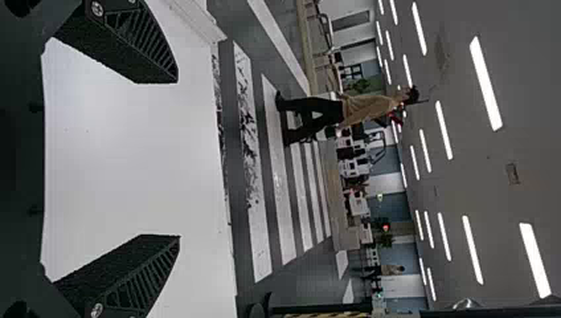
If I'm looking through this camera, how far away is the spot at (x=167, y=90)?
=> 50.4 centimeters.
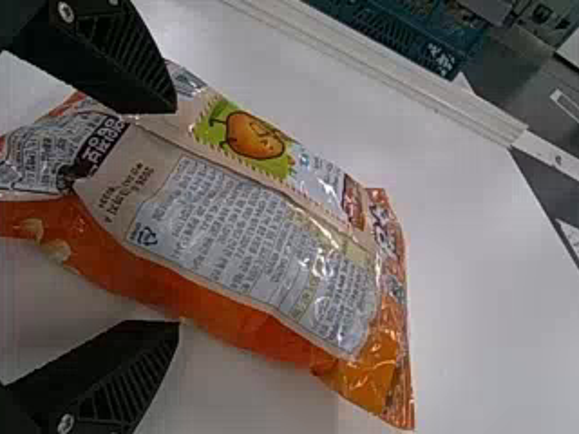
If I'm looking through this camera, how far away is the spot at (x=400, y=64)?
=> 53.3 centimeters.
